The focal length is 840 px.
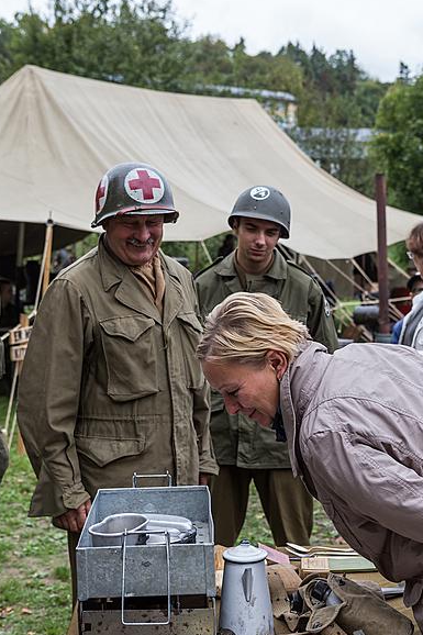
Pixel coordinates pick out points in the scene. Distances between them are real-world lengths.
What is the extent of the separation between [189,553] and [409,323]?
2.05 m

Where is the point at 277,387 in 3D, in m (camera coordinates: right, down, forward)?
(0.15, 0.15, 1.85)

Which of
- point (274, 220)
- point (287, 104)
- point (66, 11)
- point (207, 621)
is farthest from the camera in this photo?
point (287, 104)

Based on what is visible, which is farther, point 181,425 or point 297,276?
point 297,276

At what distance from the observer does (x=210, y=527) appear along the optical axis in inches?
73.6

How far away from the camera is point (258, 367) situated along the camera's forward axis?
6.05 feet

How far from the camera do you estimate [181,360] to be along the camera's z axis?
2.84m

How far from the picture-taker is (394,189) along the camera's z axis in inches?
731

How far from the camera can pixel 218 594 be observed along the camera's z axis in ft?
6.82

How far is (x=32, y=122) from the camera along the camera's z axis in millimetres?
9435

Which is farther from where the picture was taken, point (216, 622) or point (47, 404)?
point (47, 404)

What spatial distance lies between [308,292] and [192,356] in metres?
0.92

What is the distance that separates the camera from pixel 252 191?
3645 mm

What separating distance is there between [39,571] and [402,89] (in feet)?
54.9

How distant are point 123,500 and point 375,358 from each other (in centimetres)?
73

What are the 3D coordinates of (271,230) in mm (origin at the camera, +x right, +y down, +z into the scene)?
(260, -376, 3596)

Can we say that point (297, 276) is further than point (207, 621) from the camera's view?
Yes

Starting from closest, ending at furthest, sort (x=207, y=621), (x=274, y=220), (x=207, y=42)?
(x=207, y=621)
(x=274, y=220)
(x=207, y=42)

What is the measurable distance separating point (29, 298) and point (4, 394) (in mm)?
1940

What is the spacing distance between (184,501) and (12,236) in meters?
9.88

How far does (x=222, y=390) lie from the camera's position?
189 cm

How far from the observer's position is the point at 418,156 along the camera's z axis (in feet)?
58.4

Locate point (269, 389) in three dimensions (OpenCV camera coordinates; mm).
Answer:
(129, 159, 1851)
